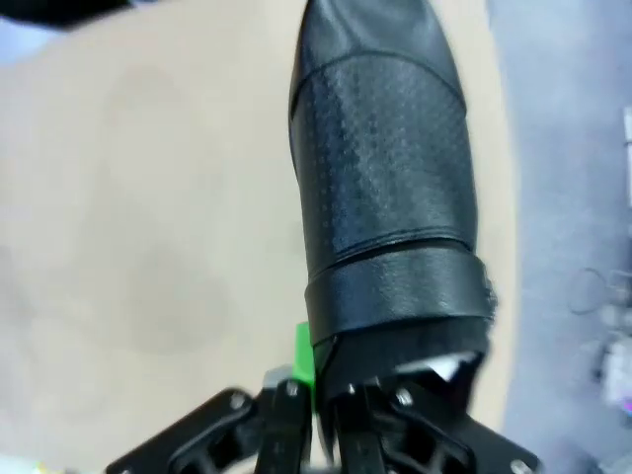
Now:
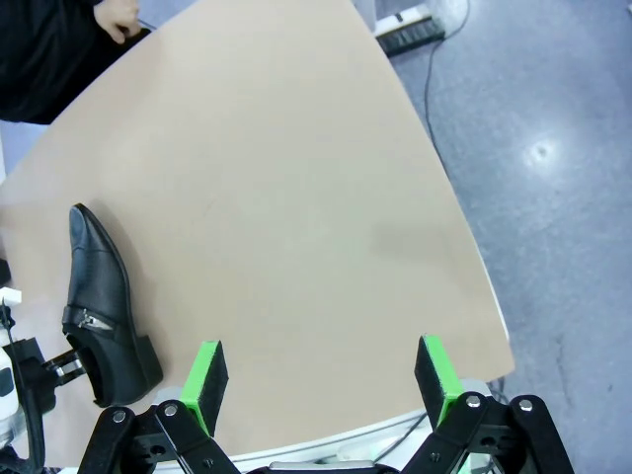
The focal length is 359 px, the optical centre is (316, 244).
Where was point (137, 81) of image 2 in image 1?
[210, 33]
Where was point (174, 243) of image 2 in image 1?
[210, 274]
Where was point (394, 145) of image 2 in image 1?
[489, 247]
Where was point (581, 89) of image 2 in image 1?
[554, 160]
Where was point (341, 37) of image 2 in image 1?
[483, 111]
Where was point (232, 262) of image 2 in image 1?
[285, 316]
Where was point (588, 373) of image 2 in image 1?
hidden
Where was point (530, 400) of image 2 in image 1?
on the gripper
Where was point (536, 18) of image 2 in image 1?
[542, 82]
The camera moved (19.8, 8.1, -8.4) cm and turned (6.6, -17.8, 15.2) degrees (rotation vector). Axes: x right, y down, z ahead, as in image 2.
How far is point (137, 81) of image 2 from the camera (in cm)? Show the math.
In image 1: (210, 33)
Lens distortion: too large to triangulate
Depth by eye ≈ 41.7 cm
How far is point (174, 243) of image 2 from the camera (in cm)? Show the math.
In image 1: (210, 274)
Lens distortion: too large to triangulate
Depth by eye ≈ 42.7 cm
